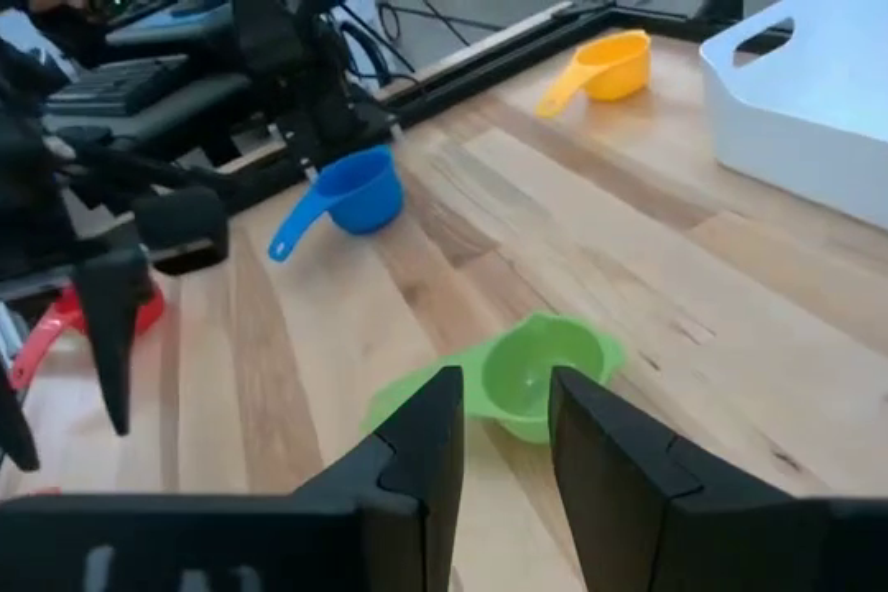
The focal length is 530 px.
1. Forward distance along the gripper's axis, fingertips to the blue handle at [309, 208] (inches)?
Something like 13.8 in.
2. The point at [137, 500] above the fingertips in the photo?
No.
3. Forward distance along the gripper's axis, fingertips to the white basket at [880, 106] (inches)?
Something like 12.3 in.
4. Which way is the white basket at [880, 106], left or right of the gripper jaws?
The answer is right.
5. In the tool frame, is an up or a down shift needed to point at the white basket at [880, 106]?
You'd move up.
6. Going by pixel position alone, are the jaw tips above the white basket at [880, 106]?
No.
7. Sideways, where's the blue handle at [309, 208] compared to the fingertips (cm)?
It's 13.7 cm left.
